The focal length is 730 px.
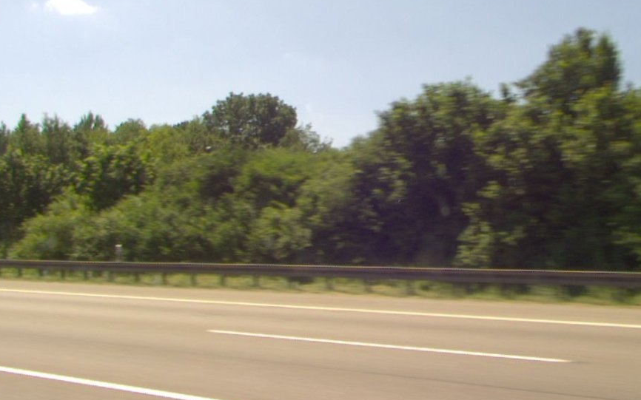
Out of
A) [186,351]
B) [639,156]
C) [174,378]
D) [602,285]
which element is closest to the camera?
[174,378]

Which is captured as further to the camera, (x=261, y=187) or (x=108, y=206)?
(x=108, y=206)

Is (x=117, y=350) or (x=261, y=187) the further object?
(x=261, y=187)

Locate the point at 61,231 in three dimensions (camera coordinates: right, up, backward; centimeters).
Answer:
(-1242, -151, -3630)

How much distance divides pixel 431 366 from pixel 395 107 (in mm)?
18256

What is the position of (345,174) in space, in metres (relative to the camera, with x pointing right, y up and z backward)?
(1.01, 0.98, -28.58)

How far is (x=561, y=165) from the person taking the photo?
22312 millimetres

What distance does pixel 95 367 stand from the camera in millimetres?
8726

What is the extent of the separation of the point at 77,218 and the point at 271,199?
11.2 metres

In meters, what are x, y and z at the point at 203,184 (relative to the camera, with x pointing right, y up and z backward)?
(-5.14, 0.63, -33.18)

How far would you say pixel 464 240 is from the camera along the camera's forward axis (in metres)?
22.9

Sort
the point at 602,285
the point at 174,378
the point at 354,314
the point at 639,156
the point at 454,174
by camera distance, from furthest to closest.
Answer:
the point at 454,174 > the point at 639,156 > the point at 602,285 > the point at 354,314 > the point at 174,378

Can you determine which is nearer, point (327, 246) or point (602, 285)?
point (602, 285)

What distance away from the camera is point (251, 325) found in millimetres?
12609

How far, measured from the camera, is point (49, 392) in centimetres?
731

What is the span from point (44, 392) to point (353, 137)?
2201 cm

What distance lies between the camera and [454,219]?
25.7 m

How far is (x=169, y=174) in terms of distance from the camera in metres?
35.9

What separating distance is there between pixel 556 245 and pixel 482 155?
3738 mm

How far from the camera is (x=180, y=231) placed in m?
32.2

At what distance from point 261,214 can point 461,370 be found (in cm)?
2244

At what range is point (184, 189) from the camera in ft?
113

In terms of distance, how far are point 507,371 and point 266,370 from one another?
2.71m
